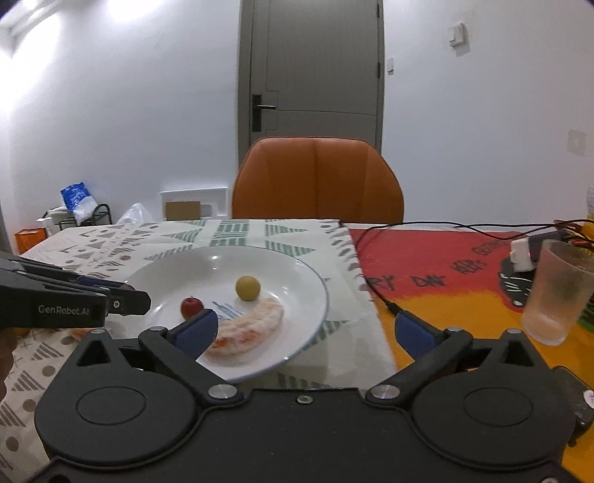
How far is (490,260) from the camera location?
0.395m

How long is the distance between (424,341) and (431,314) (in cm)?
20.3

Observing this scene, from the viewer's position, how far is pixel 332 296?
286 mm

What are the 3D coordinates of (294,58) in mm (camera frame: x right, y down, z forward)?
(-64, -1116, 1385)

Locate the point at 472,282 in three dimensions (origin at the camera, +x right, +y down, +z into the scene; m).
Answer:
(0.235, 0.052, 0.335)

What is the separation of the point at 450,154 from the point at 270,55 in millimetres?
1181

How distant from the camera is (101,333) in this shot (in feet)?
0.240

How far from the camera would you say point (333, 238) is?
1.406 feet

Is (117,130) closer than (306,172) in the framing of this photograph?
No

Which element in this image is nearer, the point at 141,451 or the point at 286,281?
the point at 141,451

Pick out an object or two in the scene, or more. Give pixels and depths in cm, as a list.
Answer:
- peeled citrus segment (248,329): 21.0 cm

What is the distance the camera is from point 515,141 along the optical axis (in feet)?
1.843

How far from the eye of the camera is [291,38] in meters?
1.331

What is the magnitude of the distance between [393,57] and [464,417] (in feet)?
5.659

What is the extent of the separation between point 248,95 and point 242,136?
259 mm

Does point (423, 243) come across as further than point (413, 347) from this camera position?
Yes

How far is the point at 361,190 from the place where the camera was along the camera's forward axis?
778mm

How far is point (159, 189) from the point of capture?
162.4 centimetres
